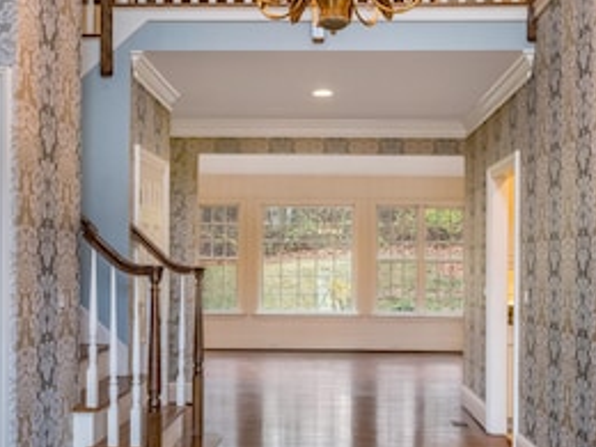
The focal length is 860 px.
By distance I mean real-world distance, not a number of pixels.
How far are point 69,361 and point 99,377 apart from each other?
96cm

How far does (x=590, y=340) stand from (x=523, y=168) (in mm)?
1798

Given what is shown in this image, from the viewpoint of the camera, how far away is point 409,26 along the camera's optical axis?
534 centimetres

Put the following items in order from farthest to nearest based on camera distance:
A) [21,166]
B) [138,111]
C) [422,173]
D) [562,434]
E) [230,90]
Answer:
[422,173], [230,90], [138,111], [562,434], [21,166]

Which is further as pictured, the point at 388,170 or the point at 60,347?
the point at 388,170

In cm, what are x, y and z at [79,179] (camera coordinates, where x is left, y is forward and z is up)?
(113, 446, 22)

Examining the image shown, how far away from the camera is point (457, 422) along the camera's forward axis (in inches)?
274

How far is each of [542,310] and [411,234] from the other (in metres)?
6.93

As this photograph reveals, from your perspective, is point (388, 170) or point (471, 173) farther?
point (388, 170)

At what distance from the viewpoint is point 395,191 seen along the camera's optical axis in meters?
12.0

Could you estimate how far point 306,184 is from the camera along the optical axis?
39.5ft

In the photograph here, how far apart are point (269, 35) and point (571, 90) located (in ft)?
6.26

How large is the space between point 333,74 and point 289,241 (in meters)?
6.13

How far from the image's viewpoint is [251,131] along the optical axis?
9.26 m

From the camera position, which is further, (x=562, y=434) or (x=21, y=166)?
(x=562, y=434)

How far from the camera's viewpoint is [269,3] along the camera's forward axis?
360 centimetres

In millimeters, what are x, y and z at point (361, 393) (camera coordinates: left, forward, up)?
(-621, 8415, -1673)

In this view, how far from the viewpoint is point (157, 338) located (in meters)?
4.08

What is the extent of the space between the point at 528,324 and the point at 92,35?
10.7 feet

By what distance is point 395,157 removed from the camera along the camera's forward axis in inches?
458

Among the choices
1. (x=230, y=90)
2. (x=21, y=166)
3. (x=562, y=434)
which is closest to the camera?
(x=21, y=166)

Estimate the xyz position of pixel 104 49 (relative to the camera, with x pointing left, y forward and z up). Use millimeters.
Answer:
(1151, 5146, 1033)

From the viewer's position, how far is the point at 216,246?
12197 millimetres
